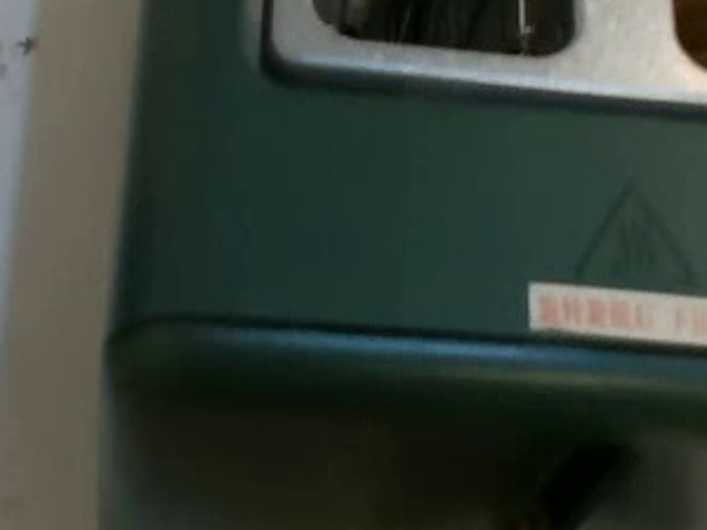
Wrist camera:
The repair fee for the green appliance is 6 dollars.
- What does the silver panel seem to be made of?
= It seems to be made of metal.
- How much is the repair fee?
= The repair fee is 6 dollars.
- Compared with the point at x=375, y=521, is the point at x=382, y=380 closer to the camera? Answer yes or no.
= Yes
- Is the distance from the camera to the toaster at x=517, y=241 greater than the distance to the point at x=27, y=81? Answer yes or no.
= No
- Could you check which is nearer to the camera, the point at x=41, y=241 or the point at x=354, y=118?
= point at x=354, y=118
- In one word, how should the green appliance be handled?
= Carefully
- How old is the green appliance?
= Can't tell from the photo.
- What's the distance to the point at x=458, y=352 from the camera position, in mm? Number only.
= 168
